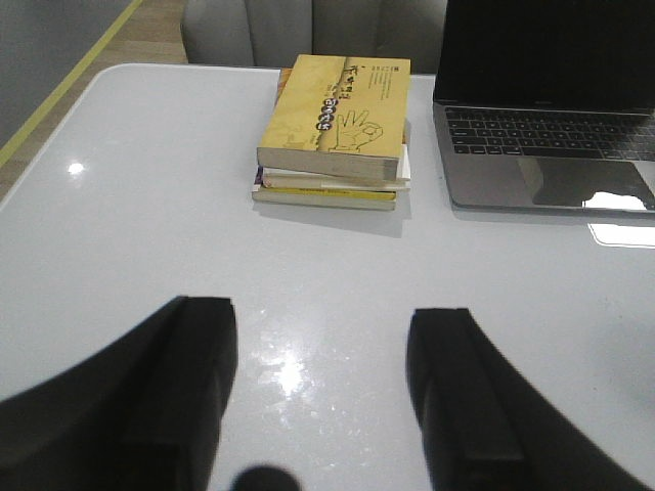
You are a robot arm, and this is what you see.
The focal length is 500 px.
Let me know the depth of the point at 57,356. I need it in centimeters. 40.2 cm
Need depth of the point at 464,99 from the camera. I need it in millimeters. 682 mm
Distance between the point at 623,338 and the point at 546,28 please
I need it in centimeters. 39.2 cm
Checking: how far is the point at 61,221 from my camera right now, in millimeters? 514 mm
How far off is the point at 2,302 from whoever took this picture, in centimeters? 44.0 cm
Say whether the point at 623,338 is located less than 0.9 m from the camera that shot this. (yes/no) Yes
